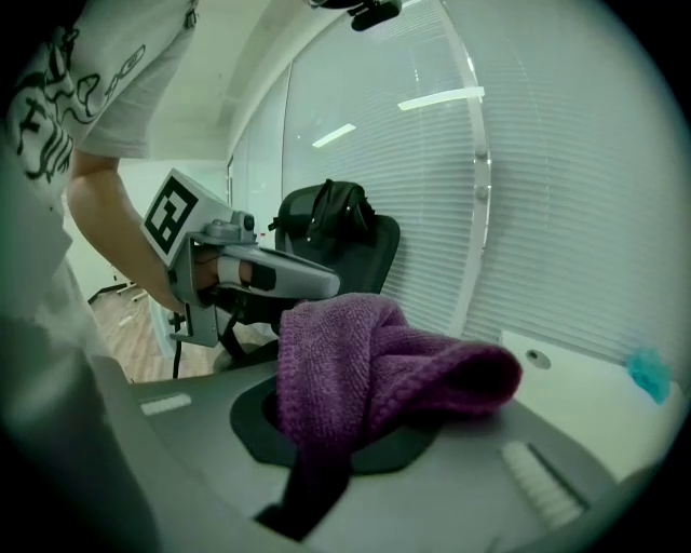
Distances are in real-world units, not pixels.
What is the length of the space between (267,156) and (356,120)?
3.386ft

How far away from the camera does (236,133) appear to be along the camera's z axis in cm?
199.5

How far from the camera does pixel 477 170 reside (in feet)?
1.01

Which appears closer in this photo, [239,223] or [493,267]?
[239,223]

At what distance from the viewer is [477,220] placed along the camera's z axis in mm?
341

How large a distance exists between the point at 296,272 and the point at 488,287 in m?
0.49

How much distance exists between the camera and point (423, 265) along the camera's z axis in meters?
0.49

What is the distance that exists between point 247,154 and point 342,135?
1.79 metres

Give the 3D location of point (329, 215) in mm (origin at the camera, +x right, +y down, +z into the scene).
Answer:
(-42, -173, 489)

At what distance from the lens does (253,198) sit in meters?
1.55

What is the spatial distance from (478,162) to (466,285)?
331 millimetres

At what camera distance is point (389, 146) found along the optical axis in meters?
0.48

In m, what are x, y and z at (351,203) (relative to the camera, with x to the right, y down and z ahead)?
(0.023, -0.193, 0.446)

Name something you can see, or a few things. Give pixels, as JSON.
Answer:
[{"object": "bunched purple cloth", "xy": [378, 362]}]

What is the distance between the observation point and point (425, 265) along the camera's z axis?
48.6 cm

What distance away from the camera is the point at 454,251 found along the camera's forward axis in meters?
0.42

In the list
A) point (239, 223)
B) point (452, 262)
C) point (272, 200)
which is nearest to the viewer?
point (239, 223)

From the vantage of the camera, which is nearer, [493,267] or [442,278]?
[493,267]
